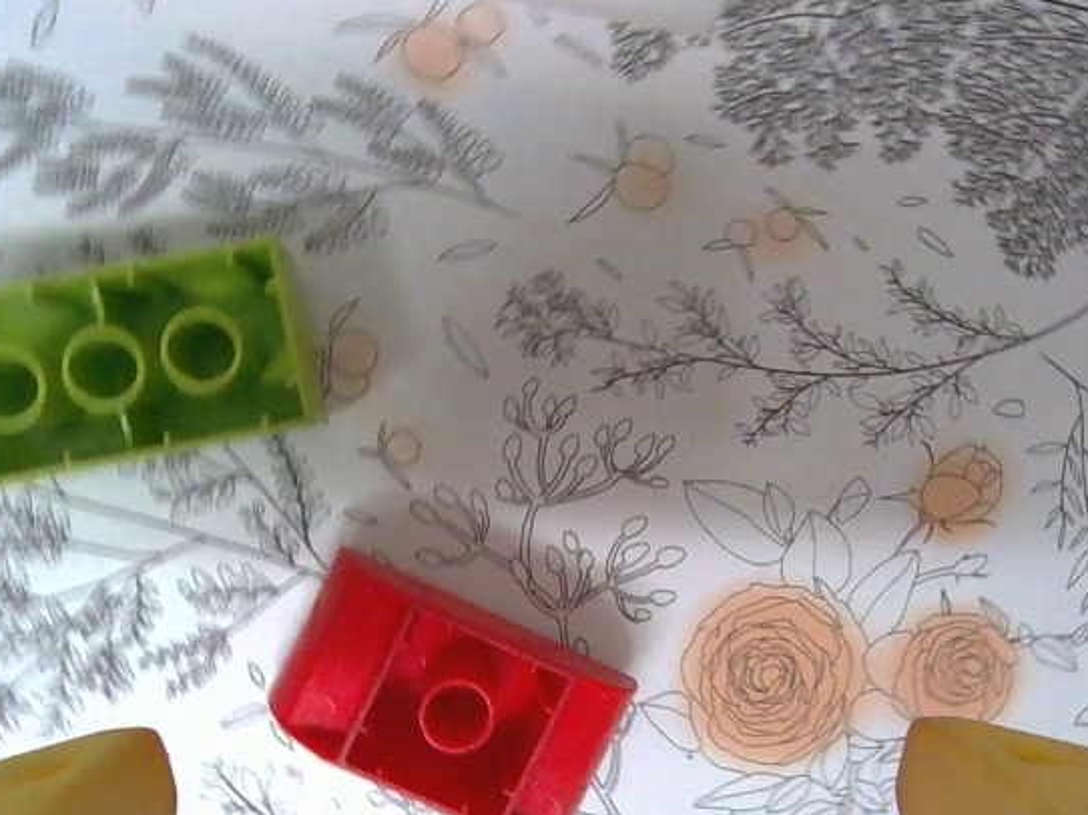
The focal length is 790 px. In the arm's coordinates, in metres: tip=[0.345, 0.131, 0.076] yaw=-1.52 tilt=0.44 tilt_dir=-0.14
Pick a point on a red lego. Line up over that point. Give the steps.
Red lego: at (422, 693)
Where the gripper would land: (510, 661)
Offset right in the picture ~ -0.015 m
Offset up in the picture ~ -0.005 m
Picture right, in the arm's axes = (cos(yaw), sin(yaw)) = (cos(-1.52), sin(-1.52)) = (0.051, -0.999)
Picture up, in the arm's axes = (-sin(yaw), cos(yaw)) = (0.999, 0.051)
Move = offset right * picture right + offset up * picture up = -0.015 * (0.051, -0.999) + (-0.005) * (0.999, 0.051) = (-0.006, 0.015) m
New position = tip + move = (0.345, 0.131) + (-0.006, 0.015) = (0.339, 0.146) m
Length of the move = sqrt((-0.006)**2 + 0.015**2) = 0.016 m
Lined up to begin with (within 0.02 m)? 0.016 < 0.02, so yes
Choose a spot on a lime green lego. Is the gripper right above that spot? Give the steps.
Lime green lego: at (157, 354)
Where the gripper would land: (510, 661)
Offset right in the picture ~ -0.060 m
Offset up in the picture ~ 0.055 m
Picture right, in the arm's axes = (cos(yaw), sin(yaw)) = (cos(-1.52), sin(-1.52)) = (0.051, -0.999)
Picture up, in the arm's axes = (-sin(yaw), cos(yaw)) = (0.999, 0.051)
Move = offset right * picture right + offset up * picture up = -0.060 * (0.051, -0.999) + 0.055 * (0.999, 0.051) = (0.052, 0.063) m
New position = tip + move = (0.345, 0.131) + (0.052, 0.063) = (0.397, 0.194) m
Length of the move = sqrt(0.052**2 + 0.063**2) = 0.082 m
Lined up (within 0.02 m)? 0.082 >= 0.02, so no
